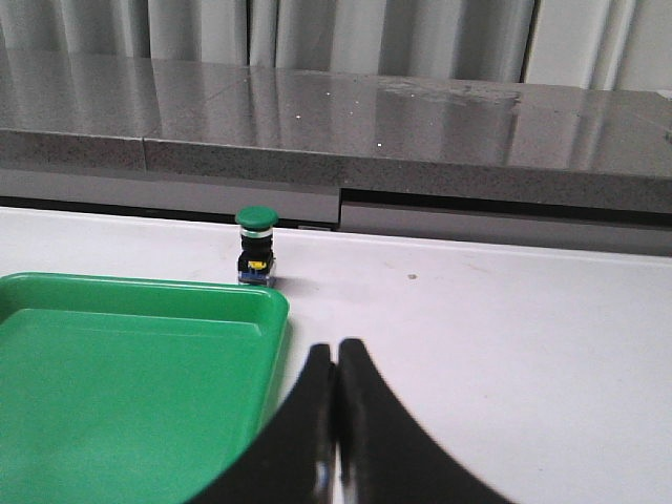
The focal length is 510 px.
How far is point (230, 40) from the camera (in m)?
1.116
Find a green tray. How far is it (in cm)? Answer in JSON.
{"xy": [137, 382], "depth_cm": 37.4}
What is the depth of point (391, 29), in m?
1.123
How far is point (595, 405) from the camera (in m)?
0.374
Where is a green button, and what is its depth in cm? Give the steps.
Pixel: (253, 217)
Opposite edges: (235, 217), (277, 217)
Apparent span = 277 - 235 = 42 px
Real span ~ 3.7 cm
Depth = focal length * real span / apparent span = 510 * 3.7 / 42 = 44.9 cm
